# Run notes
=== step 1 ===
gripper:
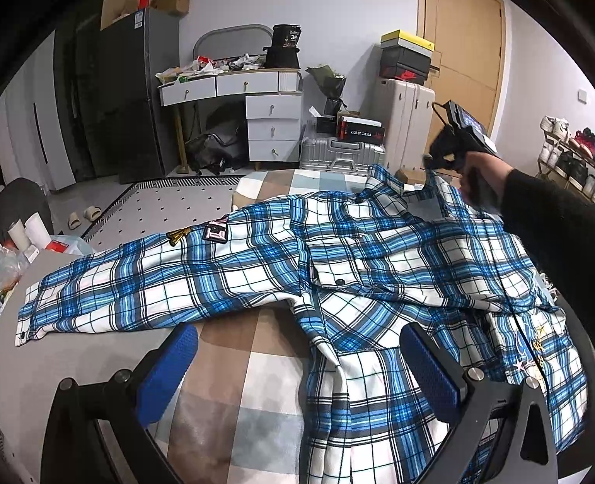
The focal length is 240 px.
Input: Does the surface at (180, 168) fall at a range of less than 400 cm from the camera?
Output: Yes
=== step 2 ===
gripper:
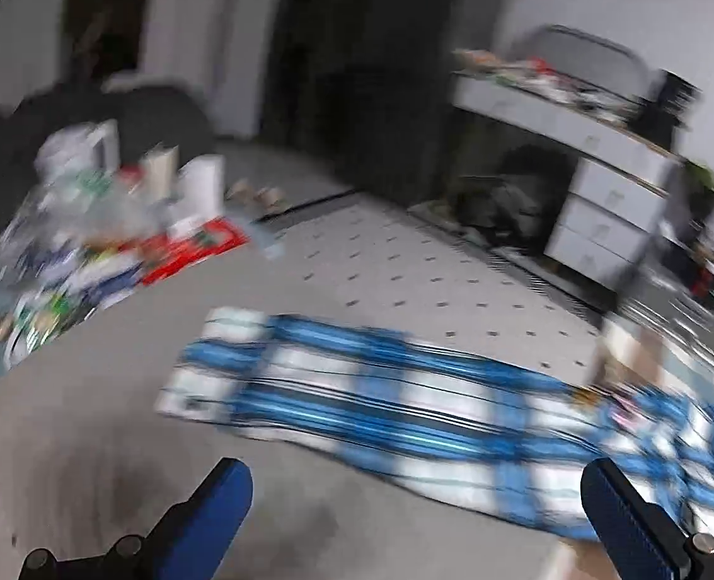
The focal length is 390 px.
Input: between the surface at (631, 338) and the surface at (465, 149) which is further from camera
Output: surface at (465, 149)
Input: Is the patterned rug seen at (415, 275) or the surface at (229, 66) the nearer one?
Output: patterned rug seen at (415, 275)
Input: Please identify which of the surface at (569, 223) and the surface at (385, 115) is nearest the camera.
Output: surface at (569, 223)
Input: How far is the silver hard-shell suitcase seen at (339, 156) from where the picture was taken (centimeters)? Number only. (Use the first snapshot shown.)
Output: 117.9
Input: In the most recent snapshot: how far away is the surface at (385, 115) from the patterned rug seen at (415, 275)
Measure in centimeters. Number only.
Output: 83.8
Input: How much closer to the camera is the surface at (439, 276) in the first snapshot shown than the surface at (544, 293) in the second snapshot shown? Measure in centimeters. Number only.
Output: 101.9
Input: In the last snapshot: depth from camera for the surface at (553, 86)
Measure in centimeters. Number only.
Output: 123.8
